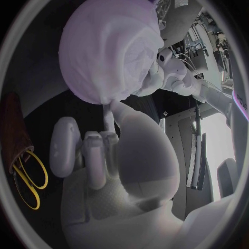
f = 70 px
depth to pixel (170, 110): 93.1 inches.
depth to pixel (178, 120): 77.6 inches.
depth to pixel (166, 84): 9.7 inches.
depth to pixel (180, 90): 8.8 inches.
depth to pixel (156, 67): 6.3 inches.
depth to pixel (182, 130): 64.2 inches.
